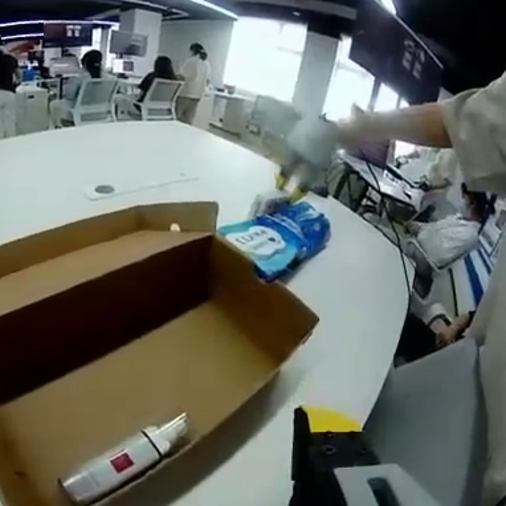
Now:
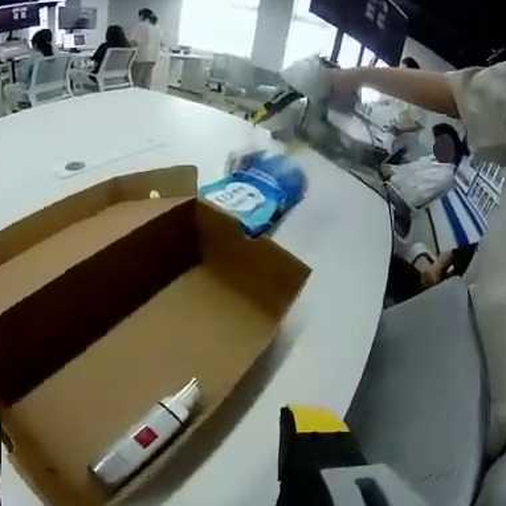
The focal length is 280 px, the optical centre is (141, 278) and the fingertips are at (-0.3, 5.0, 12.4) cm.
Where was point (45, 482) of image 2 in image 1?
[11, 486]
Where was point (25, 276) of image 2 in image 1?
[35, 285]
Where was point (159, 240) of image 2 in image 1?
[172, 271]
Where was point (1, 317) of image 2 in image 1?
[1, 318]
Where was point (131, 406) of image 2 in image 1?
[116, 428]
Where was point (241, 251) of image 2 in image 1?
[253, 293]
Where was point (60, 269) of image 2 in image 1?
[67, 284]
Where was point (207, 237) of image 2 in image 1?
[220, 275]
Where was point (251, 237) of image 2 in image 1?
[264, 281]
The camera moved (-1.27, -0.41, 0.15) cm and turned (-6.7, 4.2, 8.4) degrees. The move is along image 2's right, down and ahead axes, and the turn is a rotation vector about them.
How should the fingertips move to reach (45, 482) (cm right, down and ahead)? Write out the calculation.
Same point in image 1: (11, 486)
Lens distortion: too large to triangulate
Depth by eye ≈ 14.2 cm
Right of the camera ≈ -6.4 cm
Down from the camera ≈ 13.7 cm
Offset = (right, down, depth) - fingertips = (-6.4, 13.7, 14.2) - (-0.3, 5.0, 12.4) = (-6.1, 8.7, 1.8) cm
Between the fingers? no
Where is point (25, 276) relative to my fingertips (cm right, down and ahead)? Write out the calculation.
Same point in image 1: (35, 285)
Lens distortion: small
Without the rotation = (35, 285) rotated by (6.7, -4.2, -8.4) degrees = (11, 269)
Shift in x = 11 - 25 = -14 px
Pixels from centre = 11 - 141 = -130 px
Depth = (focal length * move right - pixels from centre * move ahead) / shift = (280 * (-1.27) - (-130) * 0.15) / (-14) = (-355.6 - (-19.5)) / (-14) = -336.1 / (-14) = 24.0 cm
Right of the camera ≈ -10.6 cm
Down from the camera ≈ -0.2 cm
Offset = (right, down, depth) - fingertips = (-10.6, -0.2, 24.0) - (-0.3, 5.0, 12.4) = (-10.3, -5.2, 11.6) cm
Between the fingers? no
